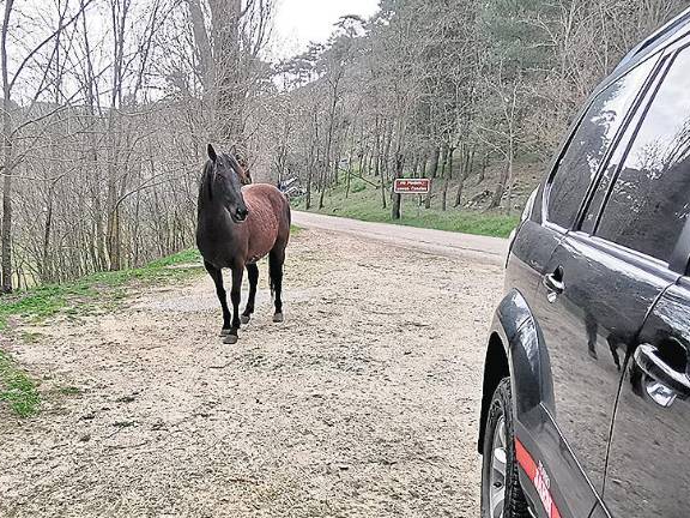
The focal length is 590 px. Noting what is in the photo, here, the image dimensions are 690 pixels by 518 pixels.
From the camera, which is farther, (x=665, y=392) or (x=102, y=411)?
(x=102, y=411)

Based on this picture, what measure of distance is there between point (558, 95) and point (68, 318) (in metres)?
14.9

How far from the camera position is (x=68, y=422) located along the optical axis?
12.3ft

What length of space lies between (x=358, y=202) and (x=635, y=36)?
22132 millimetres

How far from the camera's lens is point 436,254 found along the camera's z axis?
12047mm

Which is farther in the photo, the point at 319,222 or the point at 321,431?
the point at 319,222

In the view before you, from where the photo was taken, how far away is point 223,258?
5623 millimetres

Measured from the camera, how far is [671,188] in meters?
1.23

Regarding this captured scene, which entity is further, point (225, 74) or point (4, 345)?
point (225, 74)

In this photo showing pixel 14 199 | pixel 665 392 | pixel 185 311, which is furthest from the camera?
pixel 14 199

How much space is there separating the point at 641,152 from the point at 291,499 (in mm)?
2194

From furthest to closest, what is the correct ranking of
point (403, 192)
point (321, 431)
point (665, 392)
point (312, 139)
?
point (312, 139) > point (403, 192) > point (321, 431) > point (665, 392)

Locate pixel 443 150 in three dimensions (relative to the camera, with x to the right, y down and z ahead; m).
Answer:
(4.63, -5.06, 27.48)

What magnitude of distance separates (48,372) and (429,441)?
300 cm

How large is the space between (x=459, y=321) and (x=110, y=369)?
343 cm

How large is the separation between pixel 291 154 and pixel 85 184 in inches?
986

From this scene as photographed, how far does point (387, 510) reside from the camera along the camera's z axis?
108 inches

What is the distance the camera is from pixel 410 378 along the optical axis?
4546 millimetres

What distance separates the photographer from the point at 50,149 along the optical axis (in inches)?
409

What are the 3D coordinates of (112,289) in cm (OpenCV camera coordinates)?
(-307, 40, 810)

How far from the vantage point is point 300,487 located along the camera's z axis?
9.65 feet

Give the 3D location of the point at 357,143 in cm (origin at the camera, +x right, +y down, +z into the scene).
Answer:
(94, -831, 4276)

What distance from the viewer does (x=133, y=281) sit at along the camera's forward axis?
8.75m
